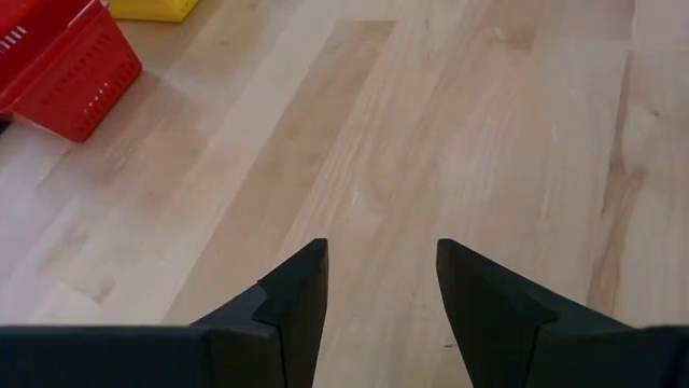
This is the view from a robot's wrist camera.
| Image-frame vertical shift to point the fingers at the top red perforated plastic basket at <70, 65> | up |
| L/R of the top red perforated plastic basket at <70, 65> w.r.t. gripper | left |
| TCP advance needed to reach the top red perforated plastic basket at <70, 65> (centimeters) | 17.8 |
